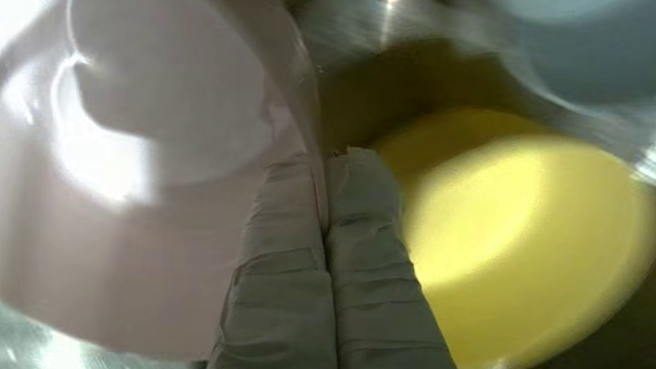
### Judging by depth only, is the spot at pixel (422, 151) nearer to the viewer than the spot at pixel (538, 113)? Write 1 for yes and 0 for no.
1

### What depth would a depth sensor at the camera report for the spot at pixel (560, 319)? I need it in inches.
Around 9.0 in

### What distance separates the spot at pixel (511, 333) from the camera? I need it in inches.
Around 9.3 in

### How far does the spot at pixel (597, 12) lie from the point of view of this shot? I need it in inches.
Around 8.0 in

